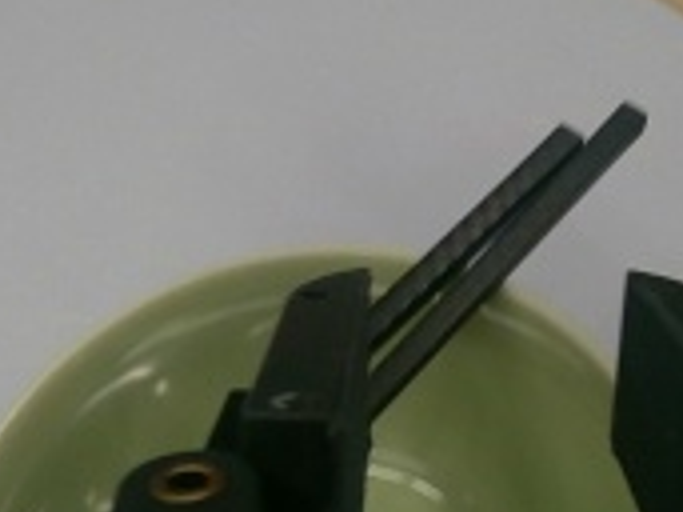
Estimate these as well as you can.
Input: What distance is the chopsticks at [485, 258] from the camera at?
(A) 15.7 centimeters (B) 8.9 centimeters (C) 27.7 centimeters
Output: A
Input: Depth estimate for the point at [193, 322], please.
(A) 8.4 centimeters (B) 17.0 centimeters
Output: B
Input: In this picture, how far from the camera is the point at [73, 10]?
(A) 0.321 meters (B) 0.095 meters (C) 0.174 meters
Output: A
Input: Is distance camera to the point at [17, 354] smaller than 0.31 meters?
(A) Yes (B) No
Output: A
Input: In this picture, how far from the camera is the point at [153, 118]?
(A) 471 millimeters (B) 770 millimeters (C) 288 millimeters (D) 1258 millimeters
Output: C
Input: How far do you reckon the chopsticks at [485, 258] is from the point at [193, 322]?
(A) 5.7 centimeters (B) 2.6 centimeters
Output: A
